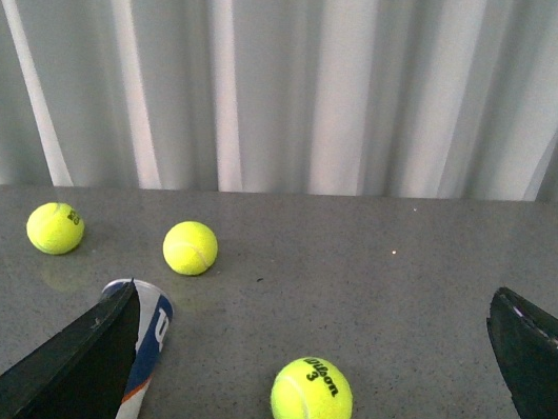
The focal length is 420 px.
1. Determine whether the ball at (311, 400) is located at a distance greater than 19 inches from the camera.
no
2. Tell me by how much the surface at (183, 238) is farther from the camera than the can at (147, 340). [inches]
4.5
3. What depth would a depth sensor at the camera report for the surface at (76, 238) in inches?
22.1
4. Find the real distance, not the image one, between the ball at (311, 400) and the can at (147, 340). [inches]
6.5
